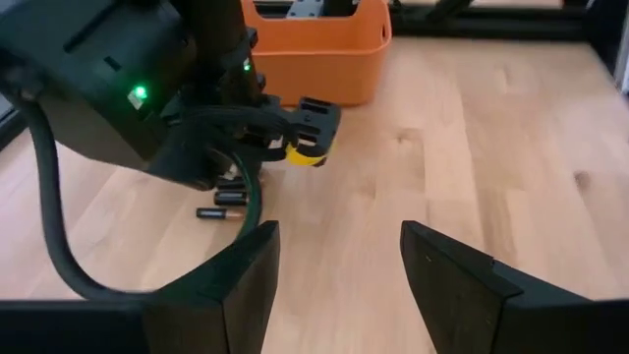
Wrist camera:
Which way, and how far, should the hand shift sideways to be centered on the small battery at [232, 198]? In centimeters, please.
left by 9.2cm
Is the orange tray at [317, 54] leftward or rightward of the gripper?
left
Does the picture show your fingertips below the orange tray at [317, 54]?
yes
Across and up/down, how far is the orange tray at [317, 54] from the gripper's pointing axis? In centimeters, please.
left by 1.0cm, up by 6.6cm
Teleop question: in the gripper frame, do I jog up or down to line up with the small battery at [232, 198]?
down
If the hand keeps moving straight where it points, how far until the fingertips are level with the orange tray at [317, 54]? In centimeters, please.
approx. 26.3cm
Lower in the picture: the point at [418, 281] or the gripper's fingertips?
the point at [418, 281]
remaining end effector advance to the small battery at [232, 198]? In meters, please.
approx. 0.185m
